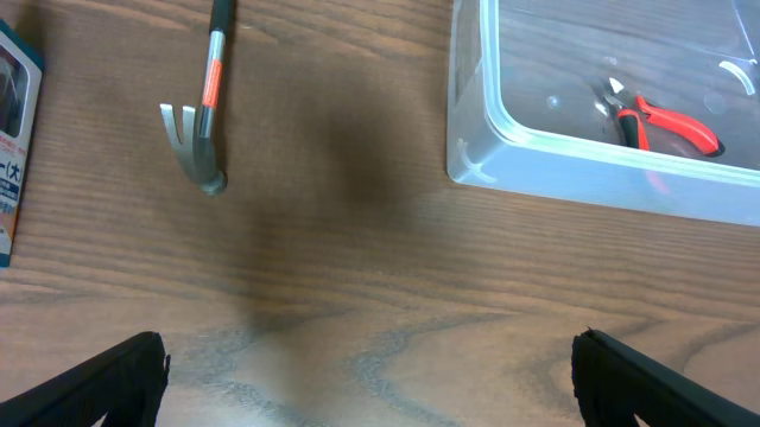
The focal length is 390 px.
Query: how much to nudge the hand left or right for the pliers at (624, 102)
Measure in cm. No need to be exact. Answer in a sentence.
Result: With respect to the gripper tips, the lateral displacement of the pliers at (624, 102) is 20 cm right.
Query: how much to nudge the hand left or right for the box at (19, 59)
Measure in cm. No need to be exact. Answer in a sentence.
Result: With respect to the gripper tips, the lateral displacement of the box at (19, 59) is 21 cm left.
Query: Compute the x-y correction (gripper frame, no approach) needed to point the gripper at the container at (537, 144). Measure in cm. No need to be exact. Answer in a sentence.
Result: The sideways and vertical offset from the gripper's axis to the container at (537, 144) is 7 cm right and 2 cm up.
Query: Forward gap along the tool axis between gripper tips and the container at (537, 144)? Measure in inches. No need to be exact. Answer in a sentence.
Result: The forward distance from the fingertips along the gripper's axis to the container at (537, 144) is 4 in.
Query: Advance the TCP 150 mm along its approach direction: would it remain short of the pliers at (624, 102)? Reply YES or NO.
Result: YES.
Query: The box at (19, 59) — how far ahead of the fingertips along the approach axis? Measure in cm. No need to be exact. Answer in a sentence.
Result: Moving straight along its axis, the tool tip reaches the level of the box at (19, 59) after 17 cm.
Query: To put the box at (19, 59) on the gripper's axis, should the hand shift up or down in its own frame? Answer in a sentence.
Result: In the gripper's frame, pointing straight at the box at (19, 59) requires the gripper to move up.
